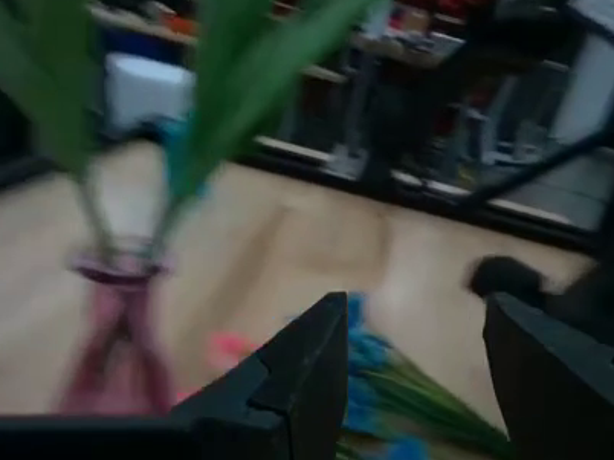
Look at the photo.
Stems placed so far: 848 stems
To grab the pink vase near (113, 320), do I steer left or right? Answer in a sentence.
With the gripper as reference, the pink vase near (113, 320) sits to the left.
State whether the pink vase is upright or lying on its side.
The pink vase is upright.
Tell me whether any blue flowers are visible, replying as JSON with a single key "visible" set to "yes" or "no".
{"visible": "yes"}
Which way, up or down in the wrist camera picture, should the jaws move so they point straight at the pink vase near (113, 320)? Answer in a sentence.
For the fingers to point right at the pink vase near (113, 320), the wrist-cam view says move down.
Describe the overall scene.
A blurry view shows a light wooden-looking tabletop with a pink vase holding green leaves on the left. Blue and pink flowers lie on the table near the dark gripper fingers, and a cluttered room with shelves or workbenches is in the background.
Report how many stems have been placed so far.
848 stems have been placed so far.
